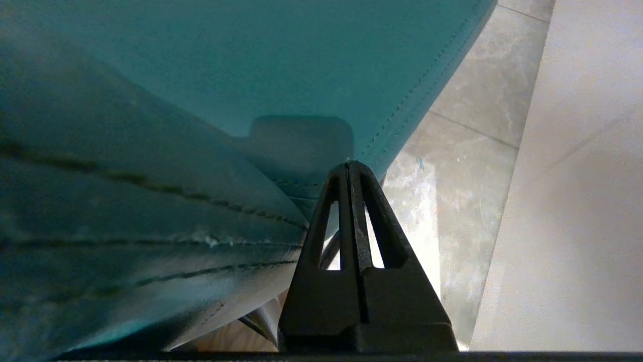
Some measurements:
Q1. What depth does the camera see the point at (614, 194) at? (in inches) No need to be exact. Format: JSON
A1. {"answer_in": 20}

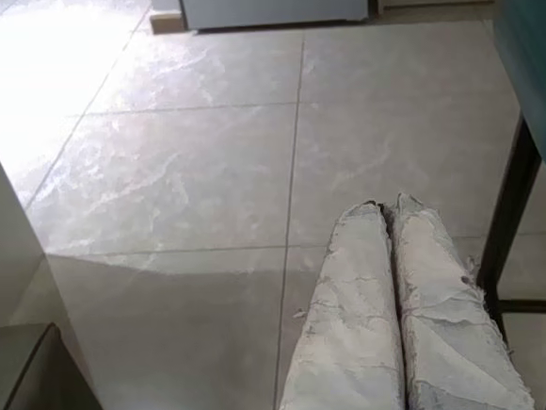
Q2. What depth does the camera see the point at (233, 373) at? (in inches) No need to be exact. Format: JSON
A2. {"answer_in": 40}

